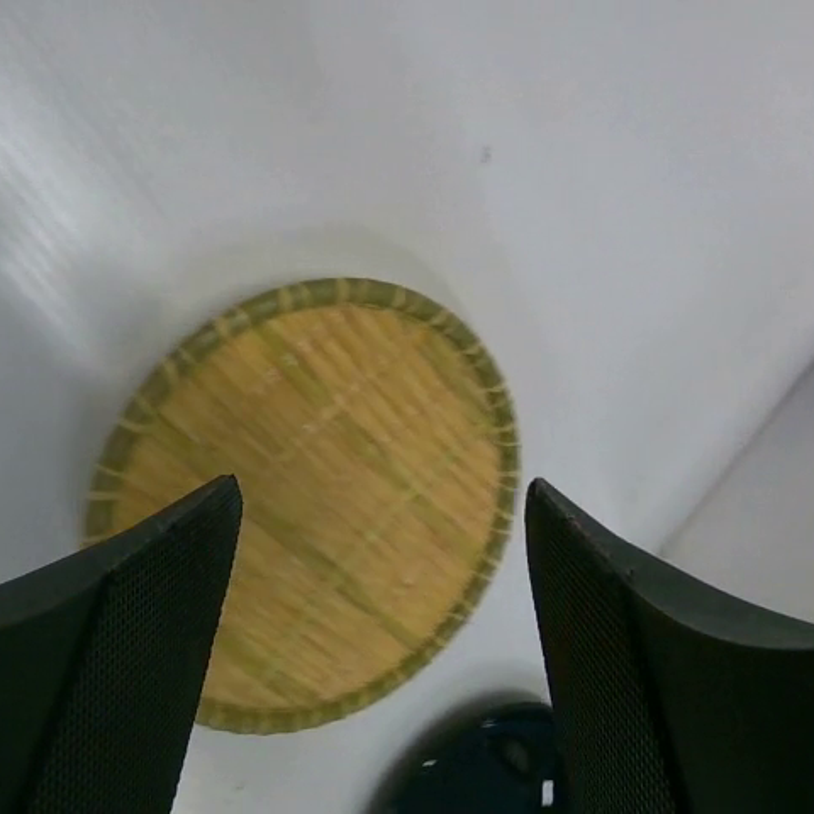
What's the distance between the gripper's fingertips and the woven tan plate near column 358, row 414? That's about 4.4 inches.
